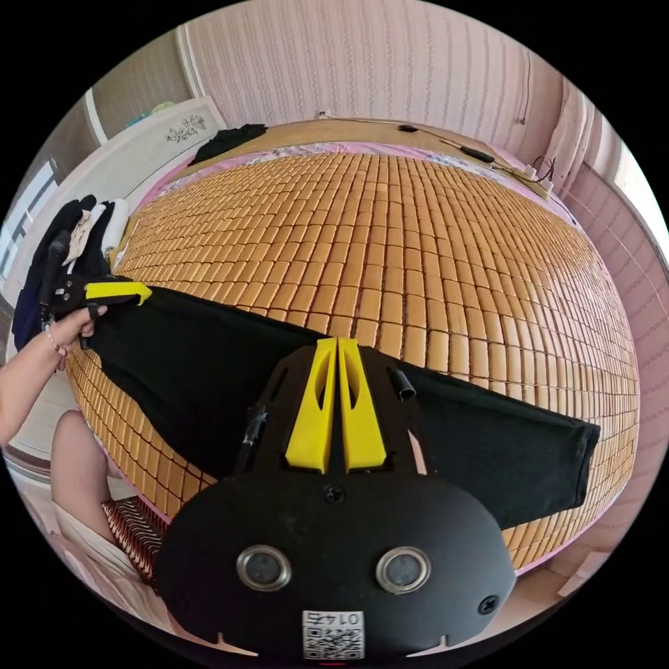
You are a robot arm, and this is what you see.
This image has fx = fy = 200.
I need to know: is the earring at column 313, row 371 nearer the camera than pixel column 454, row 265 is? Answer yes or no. I can't answer that: there isn't an earring in the photo.
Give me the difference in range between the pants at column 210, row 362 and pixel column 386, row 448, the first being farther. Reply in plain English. The range offset of the pants at column 210, row 362 beyond pixel column 386, row 448 is 13.9 cm.
